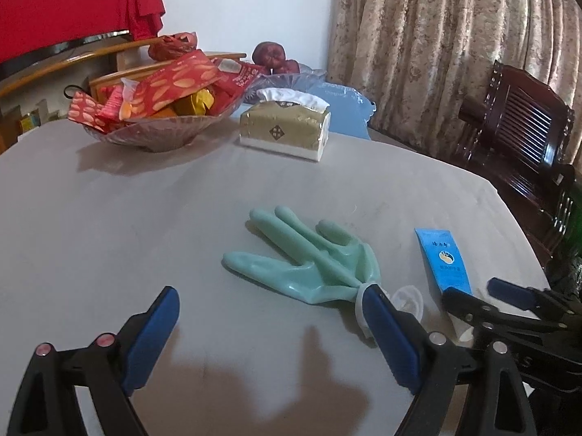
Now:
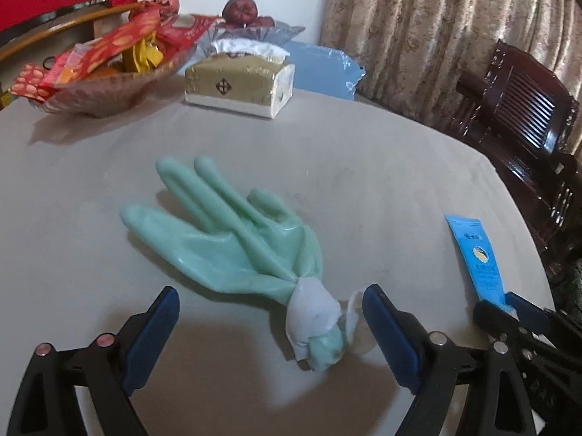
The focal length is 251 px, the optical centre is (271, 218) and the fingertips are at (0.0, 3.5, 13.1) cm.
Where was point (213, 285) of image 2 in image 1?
[308, 299]
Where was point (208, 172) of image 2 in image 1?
[289, 218]
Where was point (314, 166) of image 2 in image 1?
[359, 201]
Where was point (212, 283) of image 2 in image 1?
[307, 298]
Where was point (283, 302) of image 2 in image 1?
[352, 301]
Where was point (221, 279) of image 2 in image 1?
[312, 294]
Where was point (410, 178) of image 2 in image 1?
[430, 206]
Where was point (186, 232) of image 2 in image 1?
[283, 267]
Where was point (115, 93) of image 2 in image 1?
[182, 132]
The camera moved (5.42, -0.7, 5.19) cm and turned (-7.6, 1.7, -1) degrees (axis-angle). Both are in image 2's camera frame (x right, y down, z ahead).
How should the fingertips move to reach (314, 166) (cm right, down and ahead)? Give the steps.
In image 1: (359, 201)
Lens distortion: too large to triangulate
Estimated depth ≈ 21.6 cm
Right of the camera ≈ 3.8 cm
Down from the camera ≈ -4.6 cm
From the fingertips = (right, down, depth) - fingertips = (3.8, -4.6, 21.6) - (0.0, 3.5, 13.1) = (3.8, -8.1, 8.5) cm
If I closed now, would that point be between the fingertips? no
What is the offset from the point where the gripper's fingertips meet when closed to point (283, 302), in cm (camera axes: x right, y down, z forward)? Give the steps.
In image 1: (352, 301)
Lens distortion: too large to triangulate
Estimated depth ≈ 11.8 cm
Right of the camera ≈ 0.6 cm
Down from the camera ≈ 4.2 cm
From the fingertips = (right, down, depth) - fingertips = (0.6, 4.2, 11.8) - (0.0, 3.5, 13.1) = (0.6, 0.7, -1.3) cm
If I closed now, would that point be between the fingertips? yes
